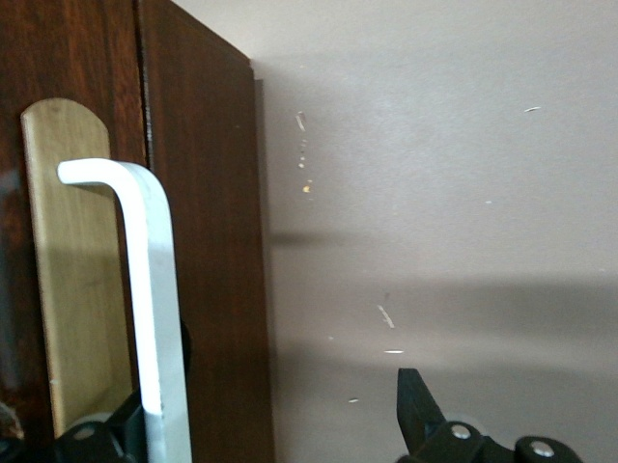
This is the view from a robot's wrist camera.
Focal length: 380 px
(1) Is the white handle at a distance of less than 8in from the tips of the gripper fingers? Reply YES or NO.
Solution: YES
